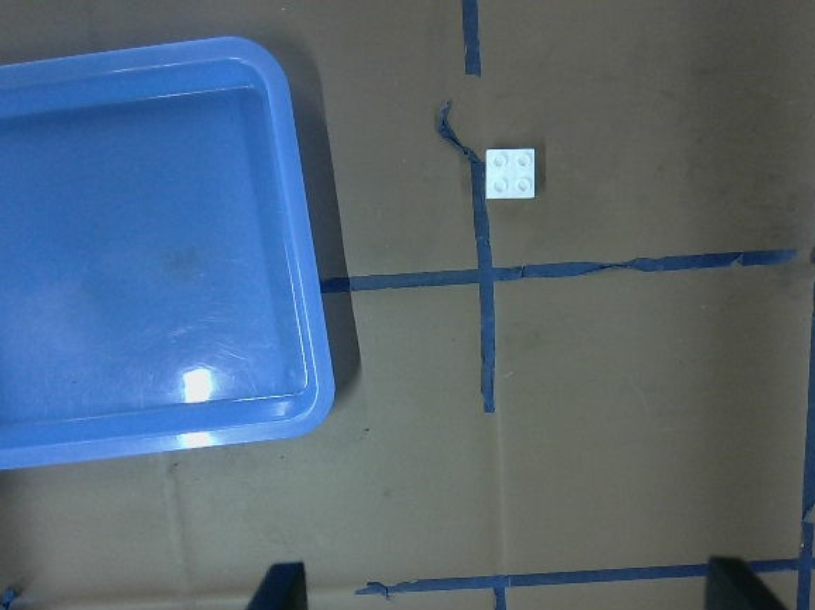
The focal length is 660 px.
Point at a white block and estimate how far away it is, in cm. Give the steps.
Position in the image: (509, 165)
Endpoints: (485, 173), (535, 173)
Size in pixels = 535 − 485 = 50 px
Actual size ≈ 3.2 cm
Distance from the camera = focal length × actual size / size in pixels = 660 × 3.2 / 50 = 42.2 cm
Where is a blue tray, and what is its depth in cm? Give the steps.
Position in the image: (164, 330)
Endpoints: (124, 51), (169, 449)
Size in pixels = √((169 − 124)² + (449 − 51)²) = 401 px
Actual size ≈ 26.3 cm
Distance from the camera = focal length × actual size / size in pixels = 660 × 26.3 / 401 = 43.3 cm
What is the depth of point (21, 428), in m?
0.49
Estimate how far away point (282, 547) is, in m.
0.51
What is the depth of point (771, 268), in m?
0.46
